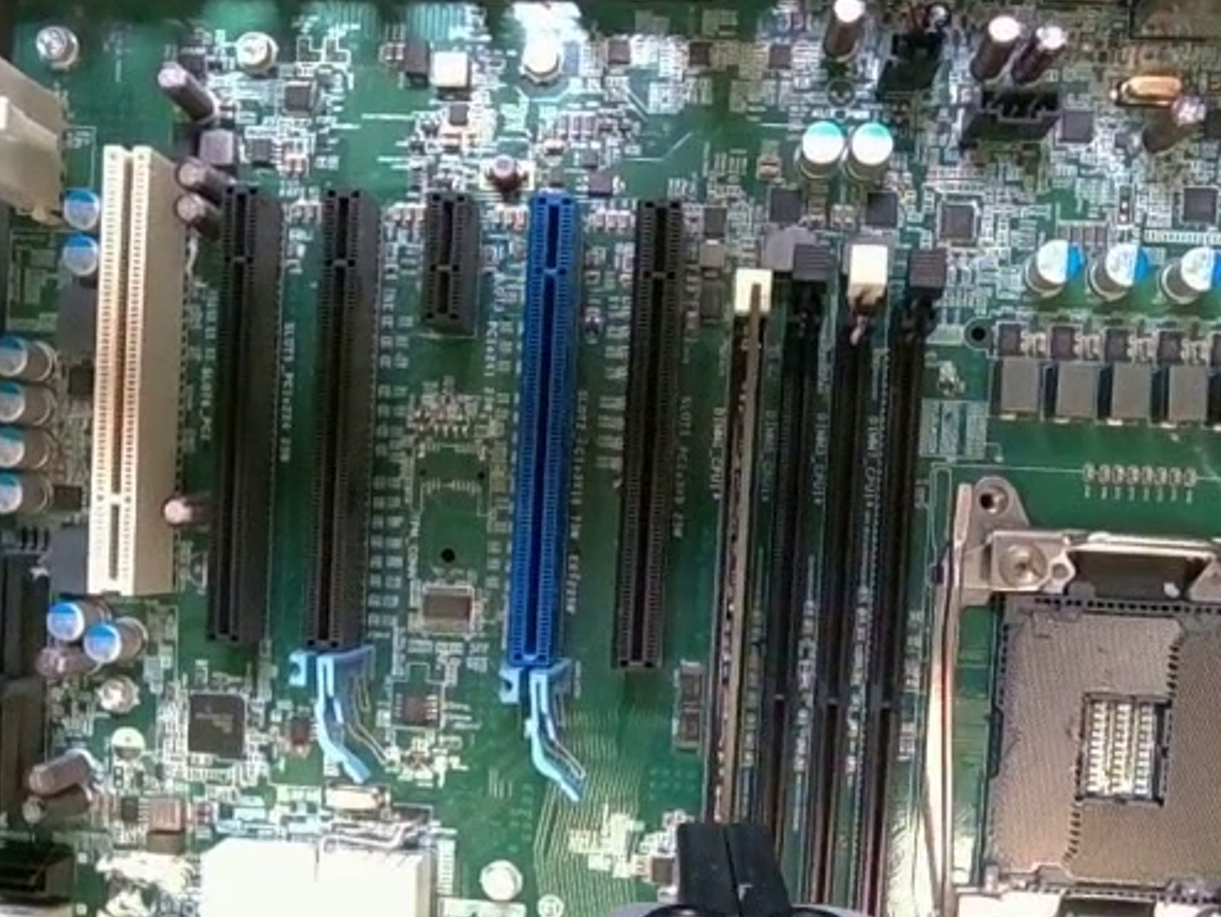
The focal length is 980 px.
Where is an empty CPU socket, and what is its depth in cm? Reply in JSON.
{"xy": [1133, 740], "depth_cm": 18.9}
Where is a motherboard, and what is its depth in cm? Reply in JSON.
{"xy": [451, 505], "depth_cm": 19.7}
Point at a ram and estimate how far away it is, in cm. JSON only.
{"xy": [737, 567], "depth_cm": 19.2}
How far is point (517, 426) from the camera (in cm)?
19.0
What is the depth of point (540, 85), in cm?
19.3
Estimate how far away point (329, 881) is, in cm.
19.5
